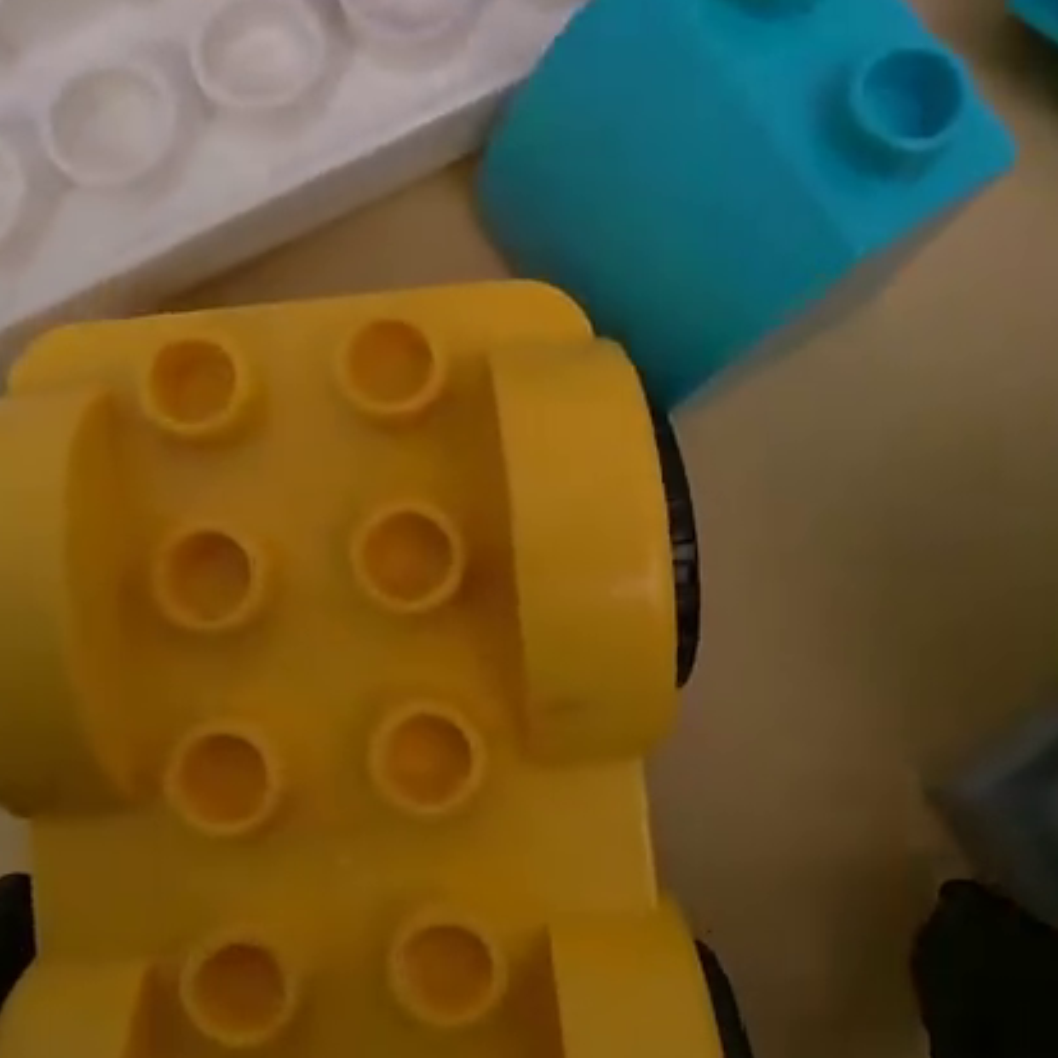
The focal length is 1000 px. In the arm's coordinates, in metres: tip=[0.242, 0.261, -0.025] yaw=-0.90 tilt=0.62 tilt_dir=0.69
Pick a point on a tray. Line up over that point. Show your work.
Tray: at (842, 566)
Going straight down, the gripper lands at: (484, 936)
Offset right in the picture ≈ 0.038 m
Offset up in the picture ≈ 0.036 m
Picture right, in the arm's axes = (cos(yaw), sin(yaw)) = (cos(-0.90), sin(-0.90)) = (0.622, -0.783)
Picture up, in the arm's axes = (-sin(yaw), cos(yaw)) = (0.783, 0.622)
Move = offset right × picture right + offset up × picture up = 0.038 × (0.622, -0.783) + 0.036 × (0.783, 0.622) = (0.052, -0.007) m
Goal = tip + move = (0.242, 0.261) + (0.052, -0.007) = (0.294, 0.254) m
Distance to move = √(0.052² + (-0.007)²) = 0.052 m
Lined up before the move (within 0.02 m)? 0.052 ≥ 0.02, so no
